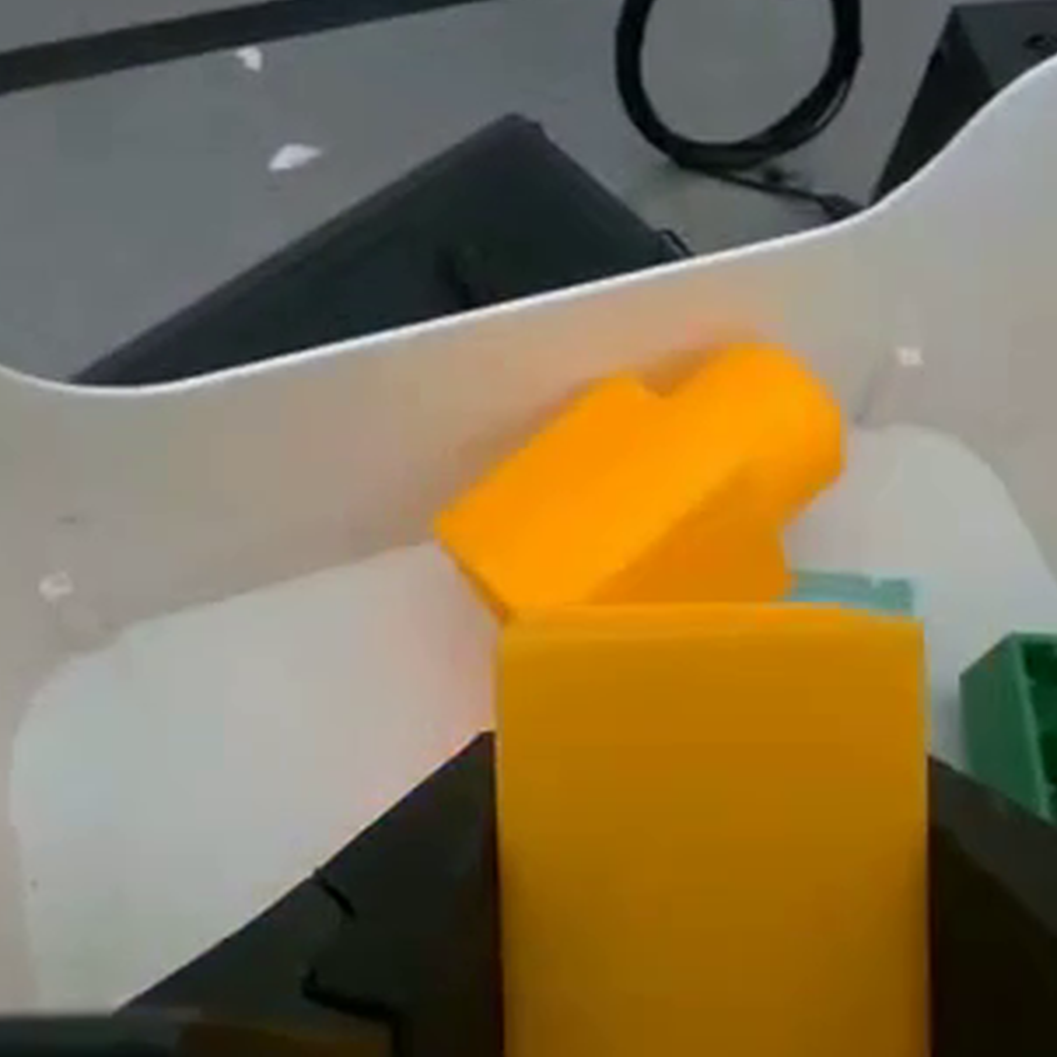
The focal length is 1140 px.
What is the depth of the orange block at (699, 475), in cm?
17.5
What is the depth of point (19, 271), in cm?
124.9
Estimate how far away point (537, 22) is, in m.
1.45
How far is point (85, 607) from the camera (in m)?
0.17
